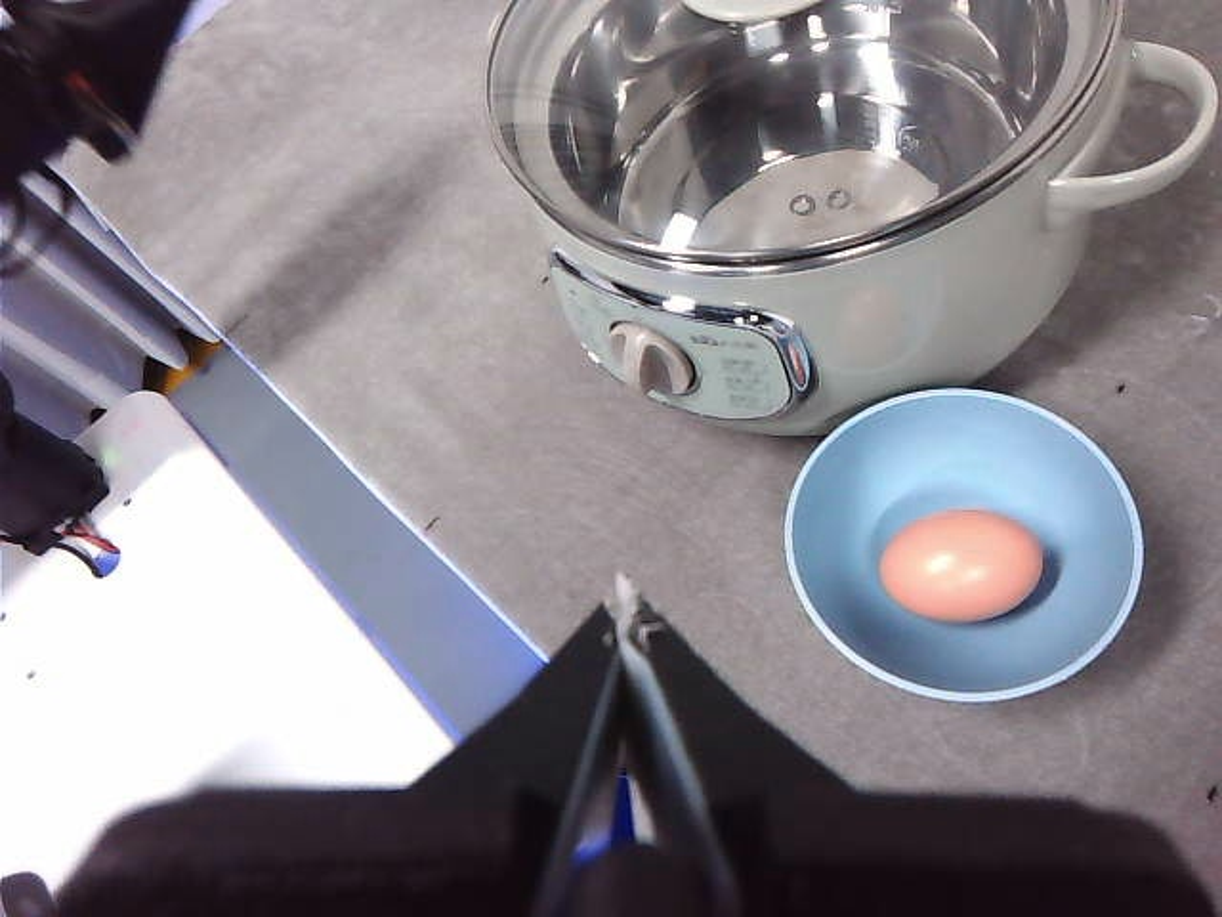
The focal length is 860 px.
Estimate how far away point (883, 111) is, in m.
0.43
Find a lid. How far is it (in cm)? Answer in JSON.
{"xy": [802, 115], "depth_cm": 44.0}
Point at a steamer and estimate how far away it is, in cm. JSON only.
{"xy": [917, 287], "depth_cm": 30.2}
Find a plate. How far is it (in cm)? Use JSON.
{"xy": [965, 436], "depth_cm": 35.1}
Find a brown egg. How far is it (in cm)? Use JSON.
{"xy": [959, 562], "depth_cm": 32.5}
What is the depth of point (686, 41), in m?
0.41
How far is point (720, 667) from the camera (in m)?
0.37
